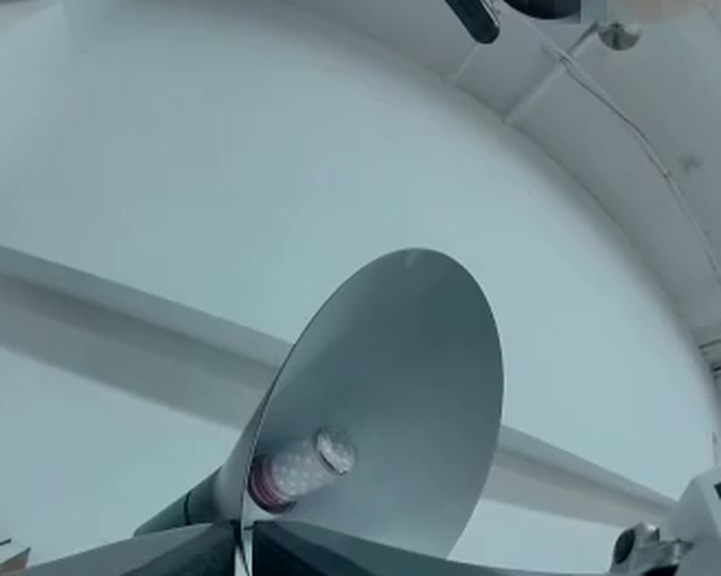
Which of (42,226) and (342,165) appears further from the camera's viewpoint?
(342,165)

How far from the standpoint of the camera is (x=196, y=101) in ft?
2.42

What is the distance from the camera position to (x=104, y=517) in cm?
36.3

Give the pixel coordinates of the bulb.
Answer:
(303, 465)

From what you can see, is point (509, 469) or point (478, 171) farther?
point (478, 171)

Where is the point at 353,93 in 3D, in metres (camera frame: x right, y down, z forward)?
(0.010, -0.649, 1.098)

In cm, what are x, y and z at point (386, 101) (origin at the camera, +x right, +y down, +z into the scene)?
(12.0, -65.0, 117.4)

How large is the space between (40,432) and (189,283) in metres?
0.41

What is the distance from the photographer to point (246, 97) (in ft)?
2.73

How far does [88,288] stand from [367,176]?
70.3cm

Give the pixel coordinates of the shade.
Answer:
[404, 390]

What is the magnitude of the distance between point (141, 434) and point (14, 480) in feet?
0.88

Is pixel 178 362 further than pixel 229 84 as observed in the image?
No

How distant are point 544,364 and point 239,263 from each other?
2.785 feet

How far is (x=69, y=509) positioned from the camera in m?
0.33

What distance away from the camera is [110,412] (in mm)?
458

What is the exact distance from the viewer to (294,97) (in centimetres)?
92.7

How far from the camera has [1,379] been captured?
1.184ft

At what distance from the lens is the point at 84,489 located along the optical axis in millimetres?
367
